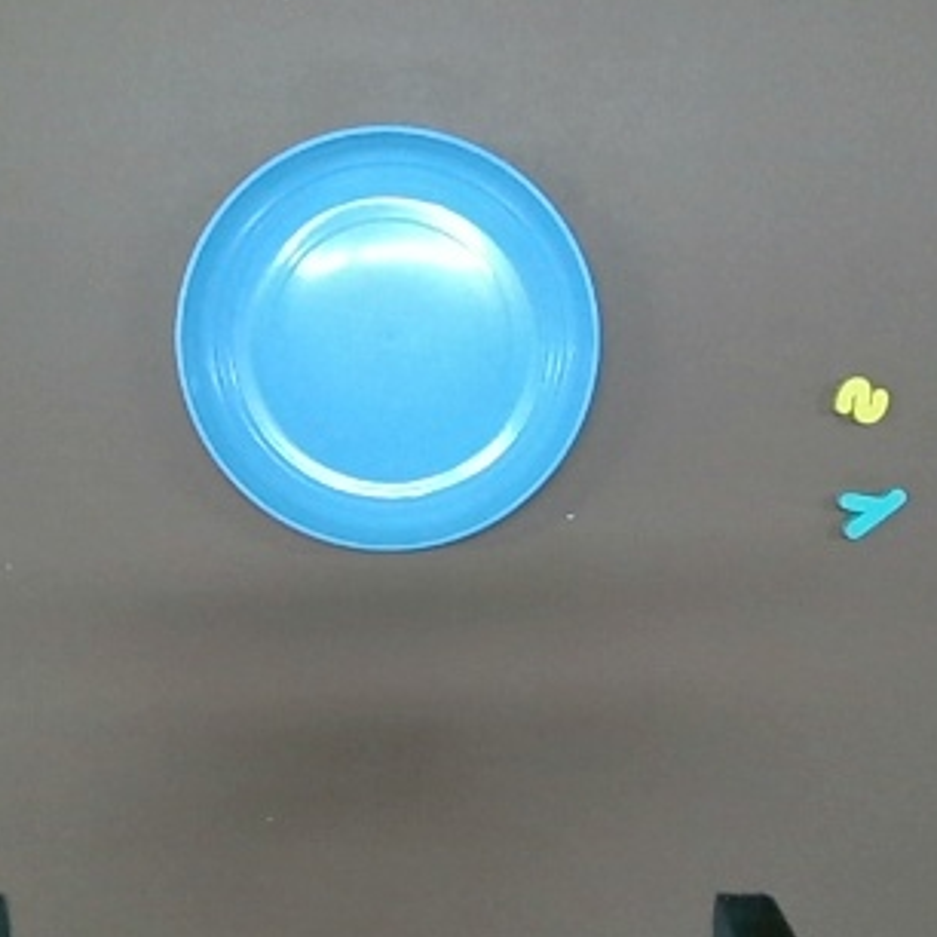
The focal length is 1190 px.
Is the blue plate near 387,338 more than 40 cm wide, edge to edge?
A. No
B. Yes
A

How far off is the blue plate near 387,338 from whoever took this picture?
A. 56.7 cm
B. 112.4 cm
A

